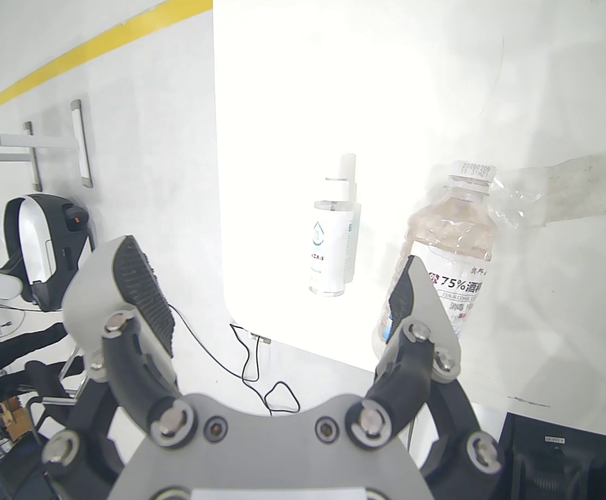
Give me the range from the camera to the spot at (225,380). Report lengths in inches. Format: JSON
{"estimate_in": 52.0}
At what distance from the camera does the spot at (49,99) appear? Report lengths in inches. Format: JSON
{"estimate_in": 54.3}
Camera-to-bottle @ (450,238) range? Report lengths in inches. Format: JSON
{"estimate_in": 7.9}
